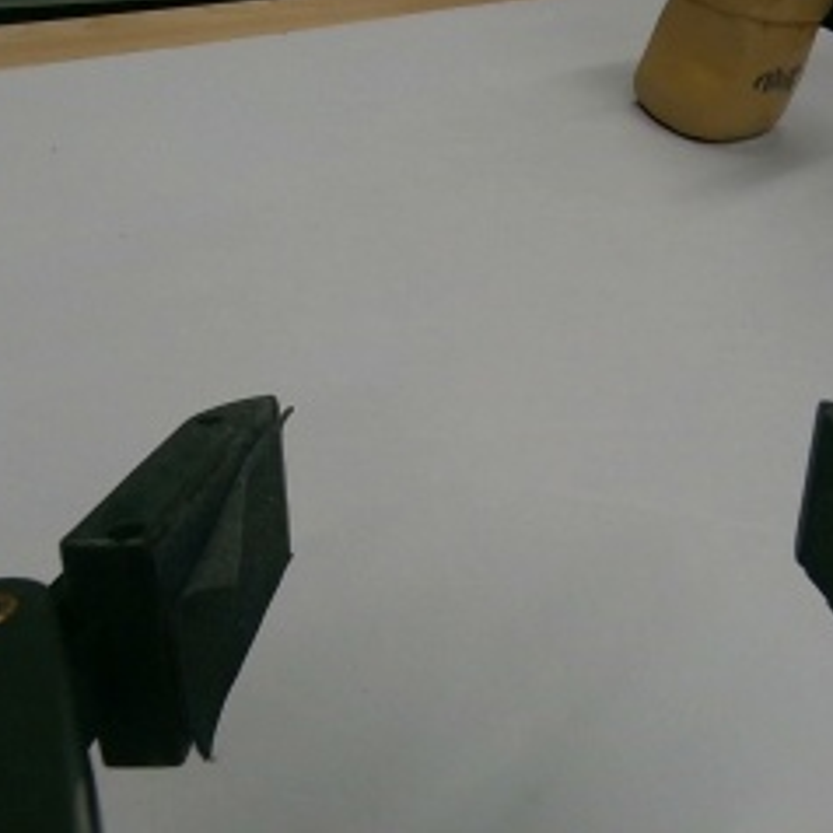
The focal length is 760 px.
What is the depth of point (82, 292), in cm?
24.3
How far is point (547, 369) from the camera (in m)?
0.252
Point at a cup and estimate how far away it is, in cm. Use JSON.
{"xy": [722, 61], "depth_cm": 36.1}
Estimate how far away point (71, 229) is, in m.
0.265
